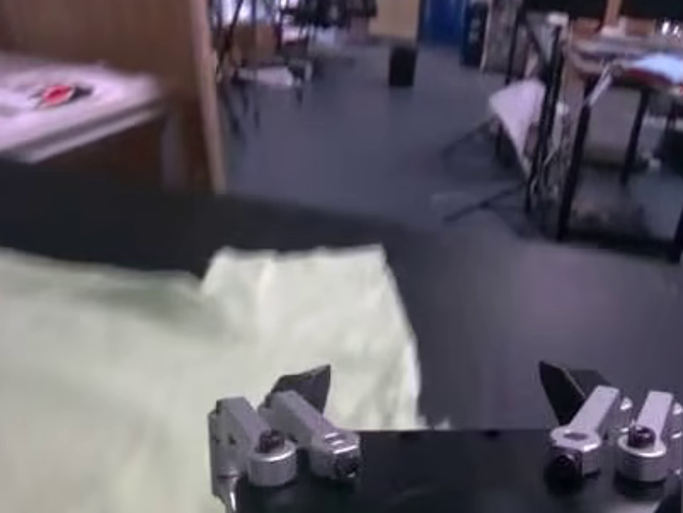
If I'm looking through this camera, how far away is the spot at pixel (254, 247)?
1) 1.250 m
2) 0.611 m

2

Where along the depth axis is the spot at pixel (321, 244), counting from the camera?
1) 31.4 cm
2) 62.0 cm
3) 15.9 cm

2

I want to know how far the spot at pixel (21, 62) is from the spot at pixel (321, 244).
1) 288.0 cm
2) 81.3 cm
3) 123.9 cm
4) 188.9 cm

3

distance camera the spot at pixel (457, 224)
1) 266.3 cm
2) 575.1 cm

1

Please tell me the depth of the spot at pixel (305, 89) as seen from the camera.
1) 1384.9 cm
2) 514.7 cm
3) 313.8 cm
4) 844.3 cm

2

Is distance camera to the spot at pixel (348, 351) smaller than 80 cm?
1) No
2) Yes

2

